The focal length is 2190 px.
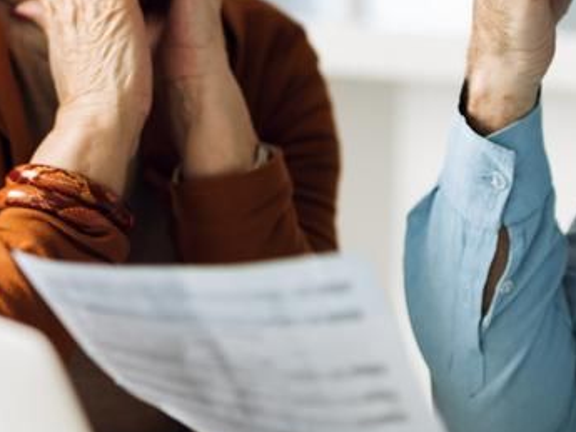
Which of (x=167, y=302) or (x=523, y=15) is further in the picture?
(x=523, y=15)

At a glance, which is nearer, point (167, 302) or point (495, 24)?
point (167, 302)

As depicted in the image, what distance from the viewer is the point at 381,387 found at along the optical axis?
0.92 metres

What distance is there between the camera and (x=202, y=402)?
969 millimetres

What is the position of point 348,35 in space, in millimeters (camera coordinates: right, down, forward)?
(72, -217, 2634)

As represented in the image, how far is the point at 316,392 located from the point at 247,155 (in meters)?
0.64

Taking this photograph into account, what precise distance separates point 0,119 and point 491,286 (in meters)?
0.36

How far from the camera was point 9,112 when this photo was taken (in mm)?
1539

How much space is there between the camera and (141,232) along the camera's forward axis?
5.30ft

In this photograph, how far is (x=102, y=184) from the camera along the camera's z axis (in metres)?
1.46

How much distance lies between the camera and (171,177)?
63.4 inches

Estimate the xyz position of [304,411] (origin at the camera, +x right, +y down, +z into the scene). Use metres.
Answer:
(0.01, 0.08, 0.95)

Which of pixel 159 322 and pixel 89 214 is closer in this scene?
pixel 159 322

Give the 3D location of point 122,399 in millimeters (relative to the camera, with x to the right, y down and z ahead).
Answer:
(-111, 124, 1496)

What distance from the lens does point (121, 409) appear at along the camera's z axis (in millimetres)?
1500

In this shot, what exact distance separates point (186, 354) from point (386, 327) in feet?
0.31

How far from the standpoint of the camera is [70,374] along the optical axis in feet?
4.79

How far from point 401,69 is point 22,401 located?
5.84 ft

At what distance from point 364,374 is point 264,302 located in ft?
0.18

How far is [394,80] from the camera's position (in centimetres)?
269

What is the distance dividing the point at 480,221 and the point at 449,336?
0.29 feet
